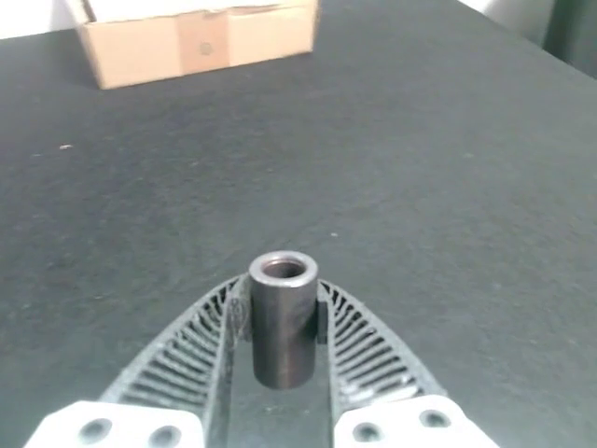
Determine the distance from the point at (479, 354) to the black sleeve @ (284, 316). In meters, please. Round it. Just about 0.14 meters.
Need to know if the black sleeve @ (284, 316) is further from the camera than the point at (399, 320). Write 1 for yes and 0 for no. 0
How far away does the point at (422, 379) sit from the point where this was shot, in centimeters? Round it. I'd say 9 centimeters.
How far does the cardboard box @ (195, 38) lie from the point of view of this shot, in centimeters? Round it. About 33 centimeters.
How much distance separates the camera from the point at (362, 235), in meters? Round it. I'd estimate 0.26 meters.
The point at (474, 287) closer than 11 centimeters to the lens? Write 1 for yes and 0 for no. 0
